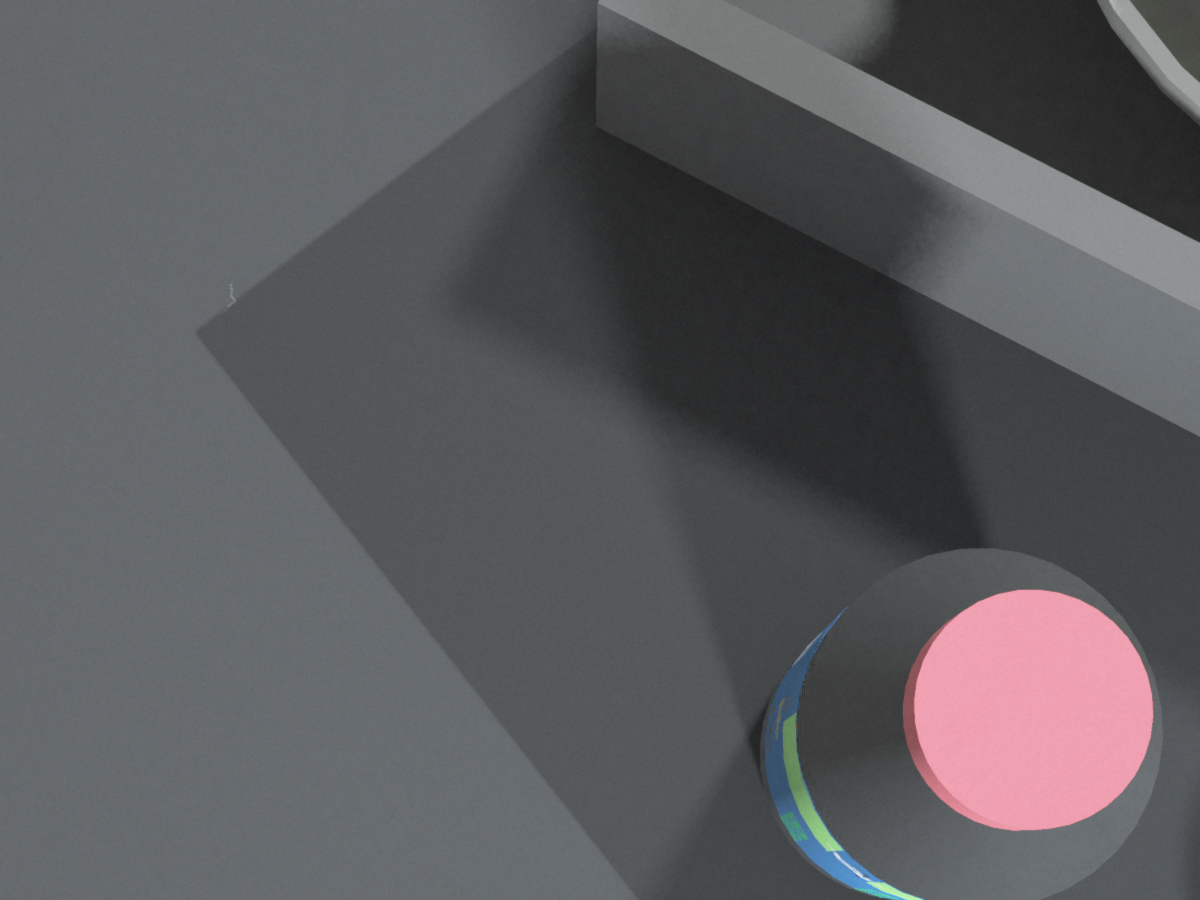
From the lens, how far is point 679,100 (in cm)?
47.6

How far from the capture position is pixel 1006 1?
521mm

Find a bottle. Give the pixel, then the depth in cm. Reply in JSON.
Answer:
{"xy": [965, 733], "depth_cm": 35.6}

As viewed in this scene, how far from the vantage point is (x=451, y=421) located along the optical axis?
0.512 meters

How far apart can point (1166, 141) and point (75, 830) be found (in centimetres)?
23.2

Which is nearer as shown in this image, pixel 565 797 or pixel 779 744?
pixel 779 744

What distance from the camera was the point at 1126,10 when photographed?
17.94 inches

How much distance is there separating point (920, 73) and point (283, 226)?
0.392ft

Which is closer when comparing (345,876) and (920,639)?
(920,639)

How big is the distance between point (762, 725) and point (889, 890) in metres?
0.081

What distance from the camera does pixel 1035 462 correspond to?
0.512 meters

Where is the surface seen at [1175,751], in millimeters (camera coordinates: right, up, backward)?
(102, -53, -504)

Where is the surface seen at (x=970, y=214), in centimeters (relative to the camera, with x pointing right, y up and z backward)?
(5.9, 3.7, -45.3)

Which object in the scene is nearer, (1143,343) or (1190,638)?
(1143,343)

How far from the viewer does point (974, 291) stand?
49.6 centimetres

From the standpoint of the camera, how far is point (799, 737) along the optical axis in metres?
0.412

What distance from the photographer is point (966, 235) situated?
18.33 inches

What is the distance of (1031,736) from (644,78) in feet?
0.524
